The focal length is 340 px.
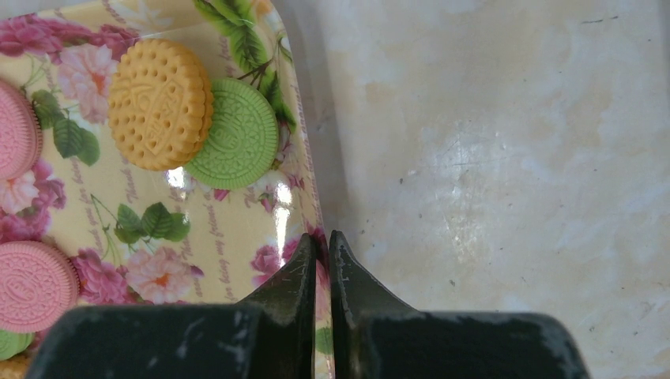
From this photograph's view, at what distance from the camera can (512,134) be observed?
13.8 cm

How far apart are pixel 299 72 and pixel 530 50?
3.53 inches

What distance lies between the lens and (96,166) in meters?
0.15

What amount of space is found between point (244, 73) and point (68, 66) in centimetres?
7.7

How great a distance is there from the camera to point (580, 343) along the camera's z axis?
0.526ft

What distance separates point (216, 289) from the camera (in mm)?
162

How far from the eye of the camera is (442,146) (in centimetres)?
14.2

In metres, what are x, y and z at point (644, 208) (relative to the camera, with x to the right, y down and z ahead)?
(0.130, 0.007, 0.142)

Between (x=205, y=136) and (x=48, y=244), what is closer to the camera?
(x=205, y=136)

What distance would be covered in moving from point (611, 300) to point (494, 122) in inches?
3.93

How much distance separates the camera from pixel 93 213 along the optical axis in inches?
6.21

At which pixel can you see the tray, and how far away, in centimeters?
(229,229), 15.5 centimeters

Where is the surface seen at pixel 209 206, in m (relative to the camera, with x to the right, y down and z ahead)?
(-0.056, 0.007, 0.153)

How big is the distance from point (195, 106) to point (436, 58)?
3.68 inches

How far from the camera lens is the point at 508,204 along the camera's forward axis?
5.74 inches

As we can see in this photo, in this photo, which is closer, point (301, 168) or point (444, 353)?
point (444, 353)

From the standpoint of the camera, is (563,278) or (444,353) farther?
(563,278)

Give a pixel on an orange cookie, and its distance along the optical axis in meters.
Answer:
(158, 103), 0.127 meters

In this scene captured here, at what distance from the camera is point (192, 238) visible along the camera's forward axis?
15.7cm
